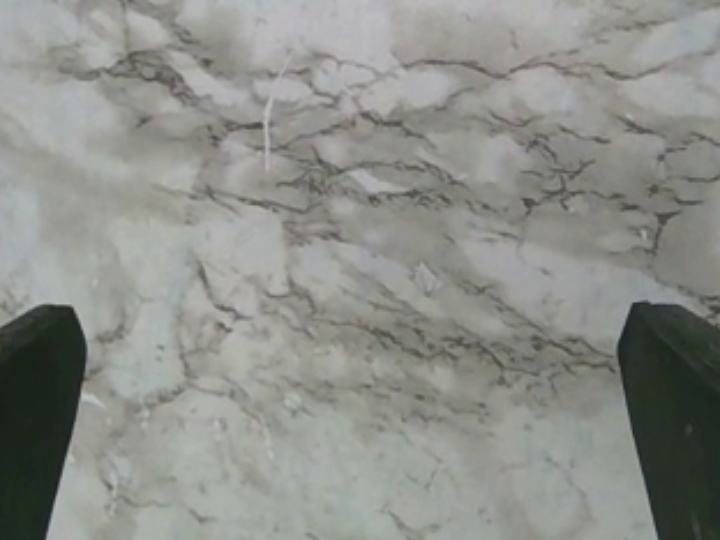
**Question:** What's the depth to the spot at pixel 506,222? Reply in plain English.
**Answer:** Somewhere near 31.5 centimeters.

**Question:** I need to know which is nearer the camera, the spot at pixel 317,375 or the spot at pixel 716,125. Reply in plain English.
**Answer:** Pretty sure it's the spot at pixel 716,125.

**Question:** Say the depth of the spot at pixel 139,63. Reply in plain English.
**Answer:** I'd say 38.3 centimeters.

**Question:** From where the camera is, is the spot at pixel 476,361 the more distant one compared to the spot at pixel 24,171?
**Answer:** no

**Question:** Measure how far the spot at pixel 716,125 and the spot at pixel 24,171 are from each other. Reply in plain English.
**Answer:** roughly 27.4 centimeters

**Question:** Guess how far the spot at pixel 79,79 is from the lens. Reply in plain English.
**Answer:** I'd say 39.8 centimeters.

